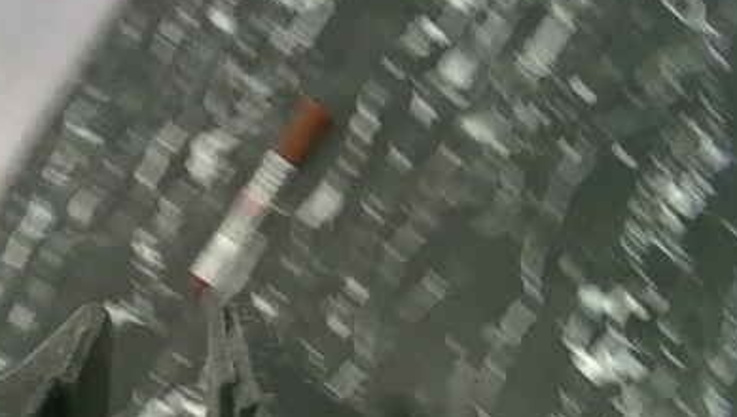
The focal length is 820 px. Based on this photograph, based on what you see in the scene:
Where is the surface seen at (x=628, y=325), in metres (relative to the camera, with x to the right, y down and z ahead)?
(0.105, 0.049, 0.370)

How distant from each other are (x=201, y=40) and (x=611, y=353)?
426mm

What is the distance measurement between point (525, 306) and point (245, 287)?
0.575ft

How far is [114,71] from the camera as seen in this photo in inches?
28.15

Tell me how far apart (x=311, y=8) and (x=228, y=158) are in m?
0.128

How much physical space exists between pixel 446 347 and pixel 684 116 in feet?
0.494

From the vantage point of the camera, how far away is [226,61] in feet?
2.065

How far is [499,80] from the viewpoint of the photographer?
47.5cm

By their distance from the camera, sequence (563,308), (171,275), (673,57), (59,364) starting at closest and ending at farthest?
(59,364) < (563,308) < (673,57) < (171,275)

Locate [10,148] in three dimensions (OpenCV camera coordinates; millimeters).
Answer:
(-348, -59, 754)

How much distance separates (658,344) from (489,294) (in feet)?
0.258

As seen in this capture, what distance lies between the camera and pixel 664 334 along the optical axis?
361mm

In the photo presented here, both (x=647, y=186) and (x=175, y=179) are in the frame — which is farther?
(x=175, y=179)

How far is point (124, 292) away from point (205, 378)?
4.54 inches

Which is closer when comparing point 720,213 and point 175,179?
point 720,213

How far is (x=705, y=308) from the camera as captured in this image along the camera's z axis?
1.176ft

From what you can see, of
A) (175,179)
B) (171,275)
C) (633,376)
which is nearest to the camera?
(633,376)

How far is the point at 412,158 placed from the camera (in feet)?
1.574

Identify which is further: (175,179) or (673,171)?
(175,179)

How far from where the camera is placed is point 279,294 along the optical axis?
1.565 feet

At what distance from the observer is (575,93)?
0.446 meters

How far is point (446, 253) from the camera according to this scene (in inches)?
17.14

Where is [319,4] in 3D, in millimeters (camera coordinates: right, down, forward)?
(-38, -147, 601)
